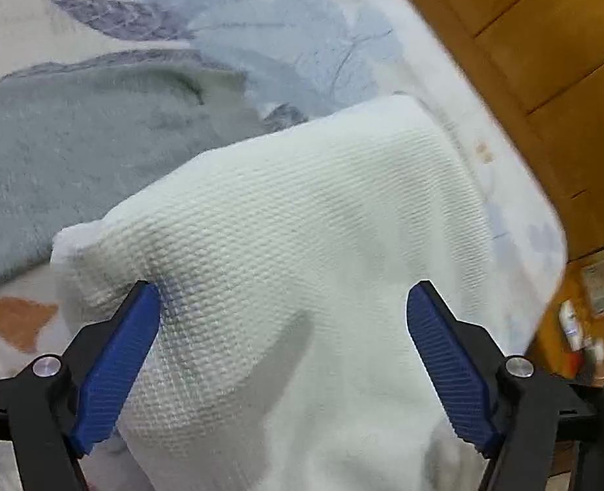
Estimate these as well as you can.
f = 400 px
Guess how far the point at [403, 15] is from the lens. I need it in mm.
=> Approximately 584 mm.
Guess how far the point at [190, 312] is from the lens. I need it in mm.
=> Approximately 126 mm.
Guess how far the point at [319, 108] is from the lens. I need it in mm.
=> Approximately 413 mm.
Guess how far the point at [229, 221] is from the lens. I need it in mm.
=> Approximately 133 mm.
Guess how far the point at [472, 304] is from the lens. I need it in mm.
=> Approximately 235 mm.
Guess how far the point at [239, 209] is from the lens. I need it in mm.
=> Approximately 136 mm.
